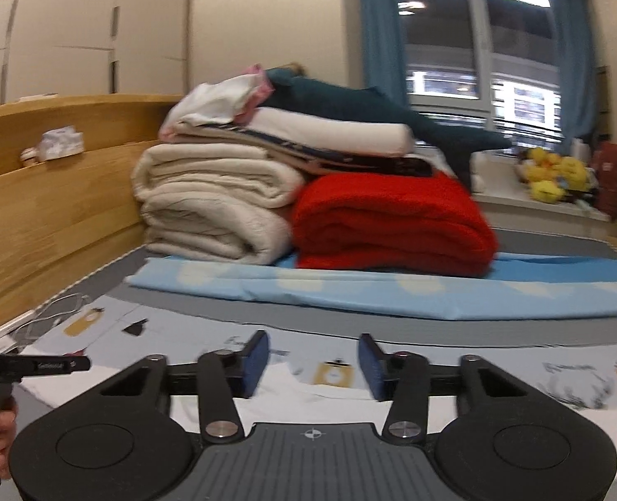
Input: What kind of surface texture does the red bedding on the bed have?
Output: Soft and fuzzy
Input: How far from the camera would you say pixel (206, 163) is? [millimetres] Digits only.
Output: 893
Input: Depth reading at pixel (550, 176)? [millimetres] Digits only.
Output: 1064
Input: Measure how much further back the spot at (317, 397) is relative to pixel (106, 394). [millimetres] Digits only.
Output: 366
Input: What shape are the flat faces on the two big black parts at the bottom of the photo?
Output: They are round, like discs.
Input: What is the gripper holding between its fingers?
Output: Nothing
